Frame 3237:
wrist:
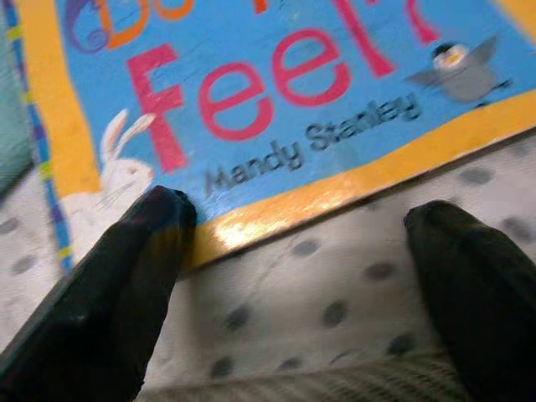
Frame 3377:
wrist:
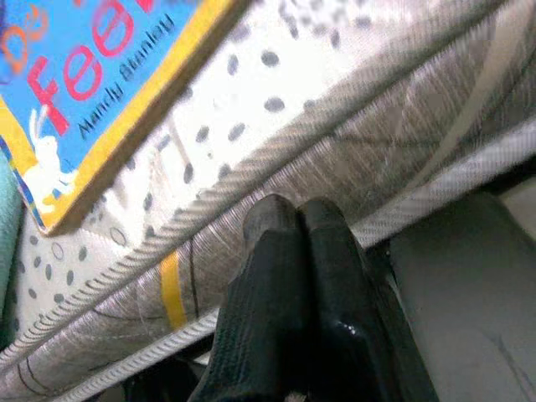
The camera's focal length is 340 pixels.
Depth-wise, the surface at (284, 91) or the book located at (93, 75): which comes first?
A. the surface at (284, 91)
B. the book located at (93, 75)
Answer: A.
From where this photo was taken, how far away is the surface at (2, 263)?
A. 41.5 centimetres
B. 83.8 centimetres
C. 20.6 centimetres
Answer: C.
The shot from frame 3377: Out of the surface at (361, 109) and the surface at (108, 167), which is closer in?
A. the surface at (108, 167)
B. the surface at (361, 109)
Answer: B.
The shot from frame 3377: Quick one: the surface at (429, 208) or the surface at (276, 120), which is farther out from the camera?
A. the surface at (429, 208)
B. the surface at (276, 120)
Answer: A.
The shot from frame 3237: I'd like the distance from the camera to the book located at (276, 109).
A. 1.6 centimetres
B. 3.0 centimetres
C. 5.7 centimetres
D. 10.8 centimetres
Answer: D.
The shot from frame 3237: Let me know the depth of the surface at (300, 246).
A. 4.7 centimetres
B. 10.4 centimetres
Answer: B.
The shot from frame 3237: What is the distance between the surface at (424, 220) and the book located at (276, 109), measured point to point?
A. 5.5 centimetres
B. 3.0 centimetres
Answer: A.
